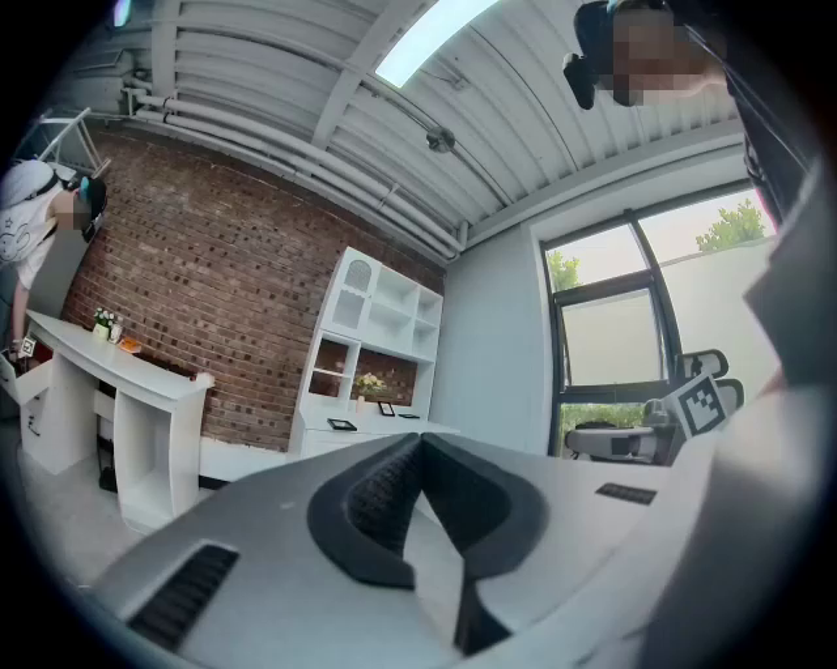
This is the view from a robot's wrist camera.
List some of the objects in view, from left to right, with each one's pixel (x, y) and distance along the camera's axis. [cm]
- potted plant: [366, 384]; 140.6 cm
- white shelf cabinet: [368, 303]; 136.4 cm

